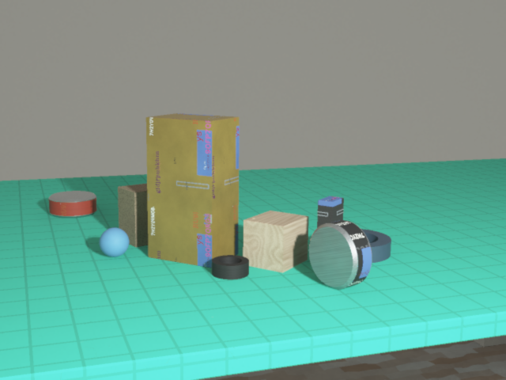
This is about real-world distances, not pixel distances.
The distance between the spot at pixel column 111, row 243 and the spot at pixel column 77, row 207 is 27.9 centimetres.
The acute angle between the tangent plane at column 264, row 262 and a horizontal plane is 90 degrees.
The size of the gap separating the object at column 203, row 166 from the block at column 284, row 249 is 3.1 centimetres.
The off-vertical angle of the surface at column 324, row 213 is 0 degrees.
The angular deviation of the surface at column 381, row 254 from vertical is 0 degrees.
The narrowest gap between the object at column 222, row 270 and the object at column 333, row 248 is 8.3 centimetres.
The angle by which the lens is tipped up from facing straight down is 79 degrees.
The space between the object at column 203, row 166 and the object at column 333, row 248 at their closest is 13.7 centimetres.
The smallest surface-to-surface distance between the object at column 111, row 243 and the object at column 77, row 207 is 23.9 centimetres.
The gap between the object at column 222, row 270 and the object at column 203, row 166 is 1.0 centimetres.
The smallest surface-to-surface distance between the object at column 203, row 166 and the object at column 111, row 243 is 2.9 centimetres.
